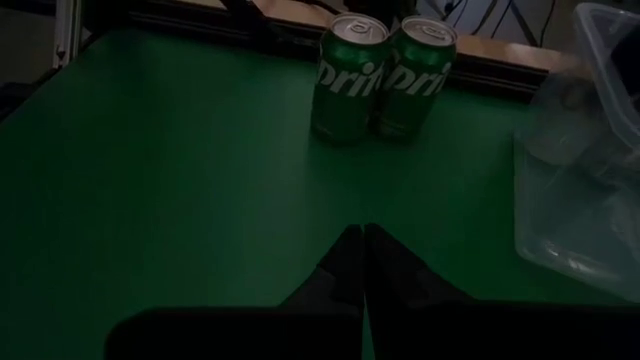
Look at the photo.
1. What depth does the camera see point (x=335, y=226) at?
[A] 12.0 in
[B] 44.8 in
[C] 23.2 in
A
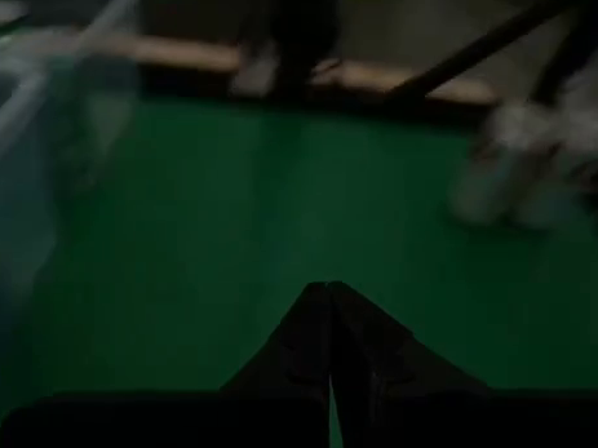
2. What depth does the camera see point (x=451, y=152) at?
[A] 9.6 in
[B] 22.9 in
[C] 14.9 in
B
